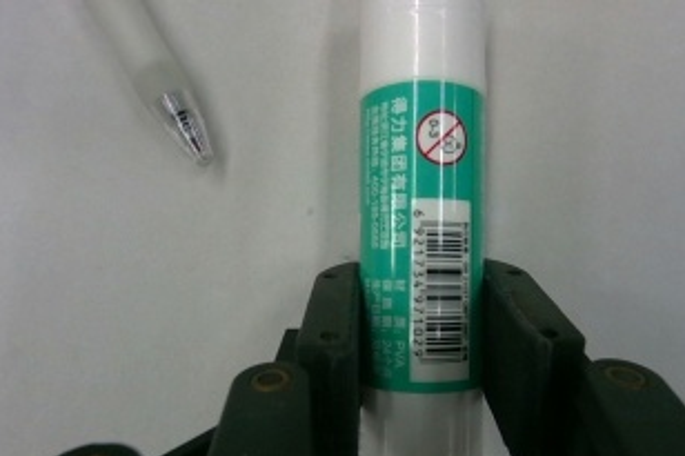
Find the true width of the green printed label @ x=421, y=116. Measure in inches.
I'd estimate 0.8 in.
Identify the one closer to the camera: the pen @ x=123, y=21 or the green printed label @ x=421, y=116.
It looks like the green printed label is nearer.
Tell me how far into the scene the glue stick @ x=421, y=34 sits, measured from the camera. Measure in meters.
Its depth is about 0.079 m.
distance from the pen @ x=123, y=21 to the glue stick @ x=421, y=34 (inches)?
I get 3.3 in.
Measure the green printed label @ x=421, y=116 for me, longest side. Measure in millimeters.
I'd say 51 mm.
